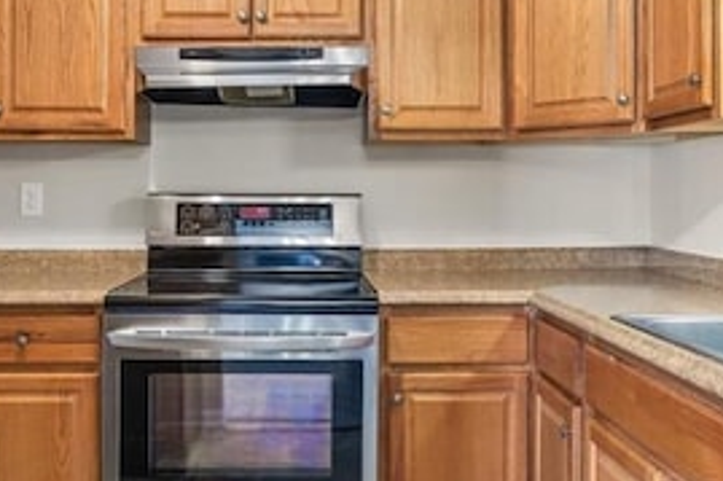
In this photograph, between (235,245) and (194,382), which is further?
(235,245)

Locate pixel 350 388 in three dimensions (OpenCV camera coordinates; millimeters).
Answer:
(-36, 403, 2392)

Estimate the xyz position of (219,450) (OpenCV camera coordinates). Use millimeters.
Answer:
(-398, 574, 2382)

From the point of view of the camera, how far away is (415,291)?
2.50 meters

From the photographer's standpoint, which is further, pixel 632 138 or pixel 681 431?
pixel 632 138

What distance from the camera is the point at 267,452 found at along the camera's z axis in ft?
7.84

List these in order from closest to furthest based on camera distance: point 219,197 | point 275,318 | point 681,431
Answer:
point 681,431, point 275,318, point 219,197

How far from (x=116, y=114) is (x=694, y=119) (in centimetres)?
166

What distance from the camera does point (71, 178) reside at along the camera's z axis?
9.66 ft

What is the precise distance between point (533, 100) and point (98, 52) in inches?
53.5

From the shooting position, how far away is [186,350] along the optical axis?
2333 millimetres

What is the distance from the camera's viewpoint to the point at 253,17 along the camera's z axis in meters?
2.67

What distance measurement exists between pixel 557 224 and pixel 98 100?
5.34 ft

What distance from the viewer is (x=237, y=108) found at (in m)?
2.92

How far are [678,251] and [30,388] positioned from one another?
2.05m

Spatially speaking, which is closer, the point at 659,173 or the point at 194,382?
the point at 194,382

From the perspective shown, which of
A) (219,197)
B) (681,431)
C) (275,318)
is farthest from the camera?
(219,197)

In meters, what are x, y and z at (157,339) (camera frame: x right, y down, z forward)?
(-0.56, 0.27, 2.33)

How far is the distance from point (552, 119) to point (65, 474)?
1749 millimetres

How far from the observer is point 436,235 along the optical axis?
306cm

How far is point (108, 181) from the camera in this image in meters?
2.95

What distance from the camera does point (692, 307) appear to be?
213 centimetres

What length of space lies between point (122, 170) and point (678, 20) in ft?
5.99
